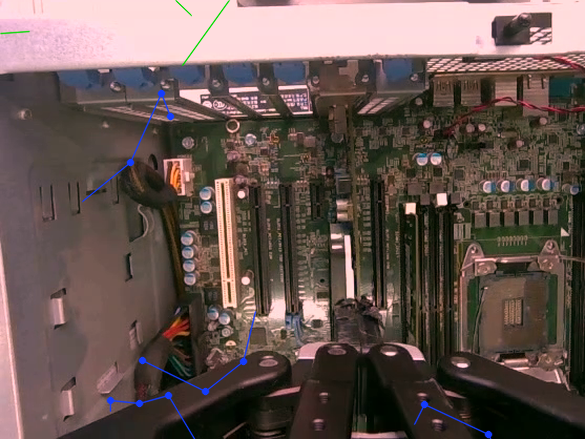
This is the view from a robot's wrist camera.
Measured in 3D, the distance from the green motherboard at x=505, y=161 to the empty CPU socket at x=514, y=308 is 10.6 cm.
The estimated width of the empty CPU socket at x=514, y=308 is 7.1 cm.
